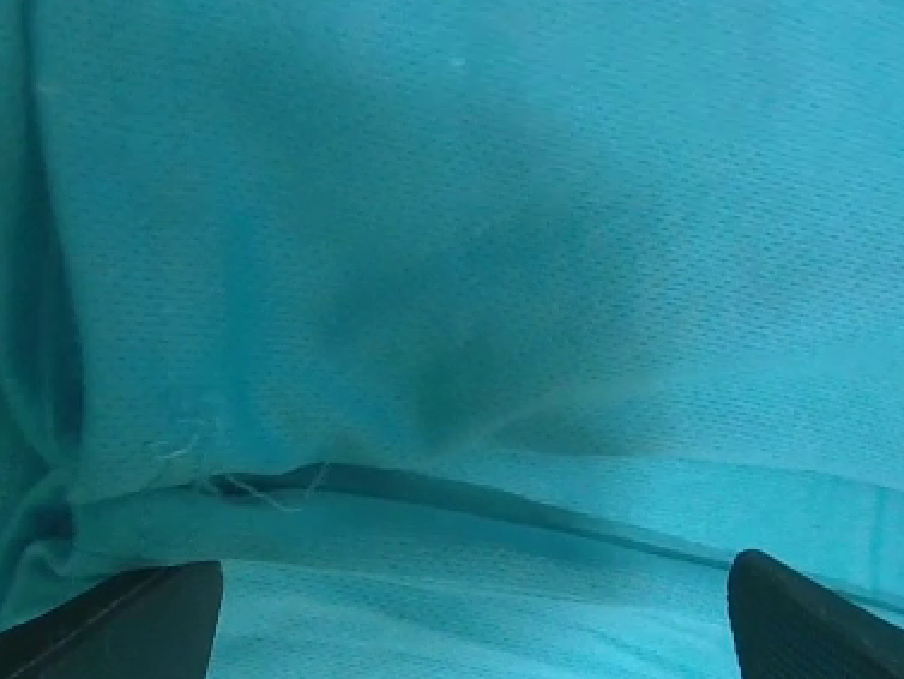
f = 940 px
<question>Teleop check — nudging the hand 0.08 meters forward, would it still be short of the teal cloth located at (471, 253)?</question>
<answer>Nope.</answer>
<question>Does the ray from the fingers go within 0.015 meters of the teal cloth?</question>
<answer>Nope.</answer>
